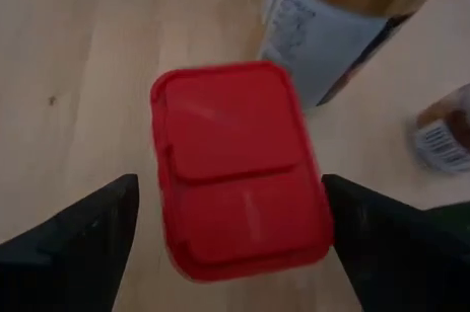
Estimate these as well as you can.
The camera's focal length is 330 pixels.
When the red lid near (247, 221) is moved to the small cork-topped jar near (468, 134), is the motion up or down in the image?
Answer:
up
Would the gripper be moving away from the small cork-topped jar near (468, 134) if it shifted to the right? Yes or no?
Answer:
No
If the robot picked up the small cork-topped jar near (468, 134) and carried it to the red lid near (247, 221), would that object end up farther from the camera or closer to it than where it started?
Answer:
closer
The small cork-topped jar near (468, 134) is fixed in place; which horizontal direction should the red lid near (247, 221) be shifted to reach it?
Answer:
right
